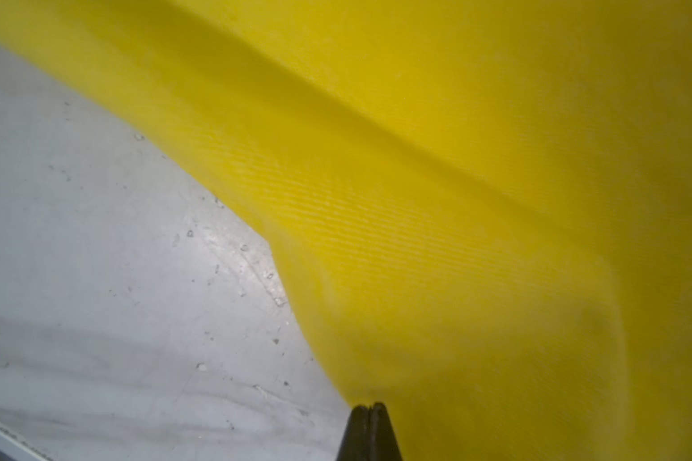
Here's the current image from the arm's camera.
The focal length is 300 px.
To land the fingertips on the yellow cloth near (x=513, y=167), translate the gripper 4.8 cm right, 6.6 cm up and 3.5 cm forward.
